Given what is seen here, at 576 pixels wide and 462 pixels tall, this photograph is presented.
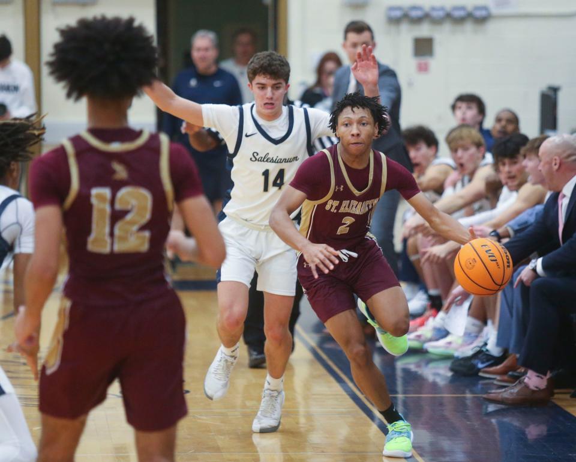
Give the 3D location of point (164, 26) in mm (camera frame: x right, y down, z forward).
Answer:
(-1801, -2988, 26562)

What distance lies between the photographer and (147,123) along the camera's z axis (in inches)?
883

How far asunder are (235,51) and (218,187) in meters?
2.72

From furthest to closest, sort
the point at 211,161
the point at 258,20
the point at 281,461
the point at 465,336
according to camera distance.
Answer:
the point at 258,20 > the point at 211,161 > the point at 465,336 > the point at 281,461

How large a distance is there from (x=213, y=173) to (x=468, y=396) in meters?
8.65

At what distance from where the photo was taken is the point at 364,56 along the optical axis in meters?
10.7

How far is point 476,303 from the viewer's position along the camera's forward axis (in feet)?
43.0

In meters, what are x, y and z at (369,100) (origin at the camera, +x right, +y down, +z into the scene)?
(0.41, -0.65, 9.10)

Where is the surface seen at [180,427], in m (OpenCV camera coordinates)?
(-0.57, 1.04, 9.64)

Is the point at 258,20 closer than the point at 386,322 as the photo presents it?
No

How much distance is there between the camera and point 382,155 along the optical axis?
9.03 meters

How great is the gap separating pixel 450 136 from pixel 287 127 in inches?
191

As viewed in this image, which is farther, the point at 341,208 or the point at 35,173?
the point at 341,208

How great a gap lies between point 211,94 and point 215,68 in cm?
36

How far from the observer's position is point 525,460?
8672mm

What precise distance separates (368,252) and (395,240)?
12718 millimetres

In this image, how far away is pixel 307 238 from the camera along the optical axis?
9.12 meters

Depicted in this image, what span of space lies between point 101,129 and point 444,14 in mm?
16546

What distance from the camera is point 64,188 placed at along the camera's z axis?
554cm

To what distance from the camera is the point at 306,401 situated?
10.8 m

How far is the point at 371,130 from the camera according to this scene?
29.2 feet

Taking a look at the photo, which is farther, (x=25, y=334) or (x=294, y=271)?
(x=294, y=271)

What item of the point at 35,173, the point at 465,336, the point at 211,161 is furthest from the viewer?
the point at 211,161
